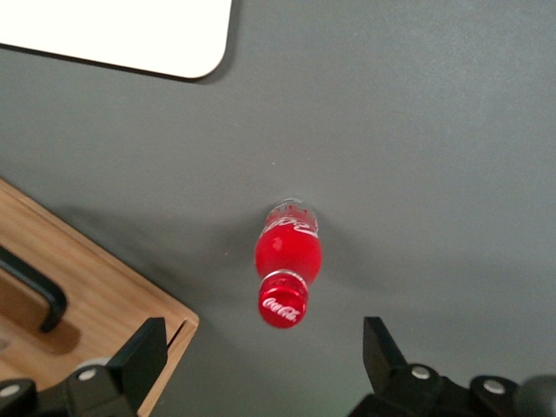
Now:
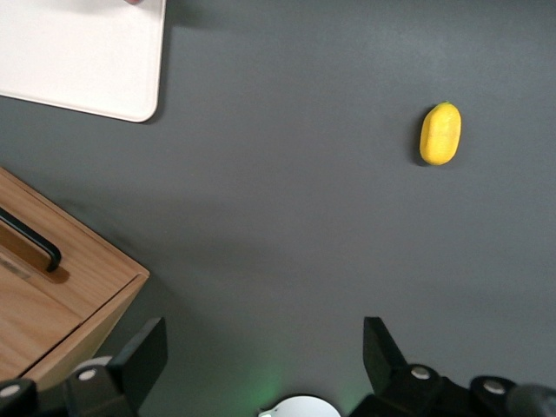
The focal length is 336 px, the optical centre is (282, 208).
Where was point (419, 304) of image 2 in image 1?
out of view
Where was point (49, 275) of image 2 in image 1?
[46, 339]
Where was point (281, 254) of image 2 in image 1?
[404, 284]
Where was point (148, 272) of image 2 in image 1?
[196, 316]
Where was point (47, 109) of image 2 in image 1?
[46, 65]
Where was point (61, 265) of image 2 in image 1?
[66, 317]
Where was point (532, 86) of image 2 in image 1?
out of view
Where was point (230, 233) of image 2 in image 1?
[327, 254]
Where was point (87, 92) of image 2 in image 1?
[111, 35]
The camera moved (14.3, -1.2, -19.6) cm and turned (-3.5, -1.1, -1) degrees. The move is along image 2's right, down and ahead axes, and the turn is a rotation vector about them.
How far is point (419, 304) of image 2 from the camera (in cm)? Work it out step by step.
Match in image 1: out of view, so can't triangulate
Depth by eye: about 58.1 cm
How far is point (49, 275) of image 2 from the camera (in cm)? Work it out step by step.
Match in image 1: (46, 339)
Lens distortion: small
Without the rotation = (46, 339) rotated by (3.5, 1.1, 1) degrees = (58, 310)
Disparity in y = 310 - 275 = 35 px
Pixels from centre = 310 - 208 = 102 px
Depth = (focal length * move down - pixels from centre * move ahead) / disparity = (336 * (-1.2) - 102 * (-19.6)) / 35 = (-403.2 - (-1999.2)) / 35 = 1596 / 35 = 45.6 cm
